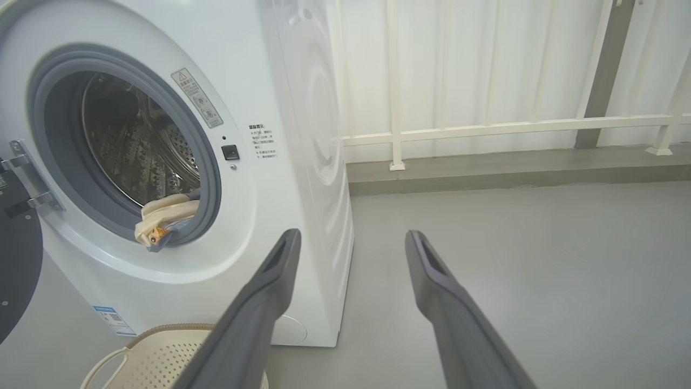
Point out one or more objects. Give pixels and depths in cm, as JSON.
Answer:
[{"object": "white railing", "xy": [486, 129], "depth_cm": 121.2}]

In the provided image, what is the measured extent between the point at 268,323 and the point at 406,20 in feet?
4.299

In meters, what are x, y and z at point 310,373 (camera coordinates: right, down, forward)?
(-0.075, 0.343, 0.568)

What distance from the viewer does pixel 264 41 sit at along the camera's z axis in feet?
1.004

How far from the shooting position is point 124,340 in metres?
0.690

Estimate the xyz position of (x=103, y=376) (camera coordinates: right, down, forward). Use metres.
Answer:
(-0.575, 0.387, 0.604)

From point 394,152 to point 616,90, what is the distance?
0.946 metres

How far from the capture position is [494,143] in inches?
51.98

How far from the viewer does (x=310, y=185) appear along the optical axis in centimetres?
45.2

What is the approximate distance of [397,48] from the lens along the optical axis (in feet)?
3.529

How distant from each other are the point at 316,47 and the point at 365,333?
617 millimetres

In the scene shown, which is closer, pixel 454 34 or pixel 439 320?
pixel 439 320

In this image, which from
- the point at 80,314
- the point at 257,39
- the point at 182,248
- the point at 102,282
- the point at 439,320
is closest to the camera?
the point at 439,320

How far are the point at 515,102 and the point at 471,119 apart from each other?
188 millimetres

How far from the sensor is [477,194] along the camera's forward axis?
1.152 metres

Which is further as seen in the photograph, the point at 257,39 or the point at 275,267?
the point at 257,39

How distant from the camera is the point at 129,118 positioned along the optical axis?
635 mm

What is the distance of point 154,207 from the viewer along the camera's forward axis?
516mm
